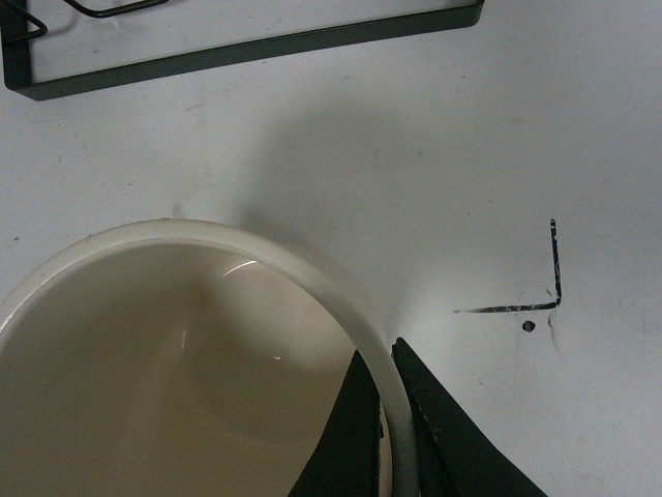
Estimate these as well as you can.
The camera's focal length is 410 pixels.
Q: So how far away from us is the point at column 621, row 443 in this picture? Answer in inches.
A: 6.3 inches
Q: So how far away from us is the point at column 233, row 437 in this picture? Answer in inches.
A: 6.0 inches
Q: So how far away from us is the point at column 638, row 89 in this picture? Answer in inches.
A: 6.4 inches
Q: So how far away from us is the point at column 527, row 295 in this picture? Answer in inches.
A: 6.6 inches
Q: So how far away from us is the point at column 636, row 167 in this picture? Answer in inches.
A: 6.4 inches
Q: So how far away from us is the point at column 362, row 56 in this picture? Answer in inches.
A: 7.2 inches
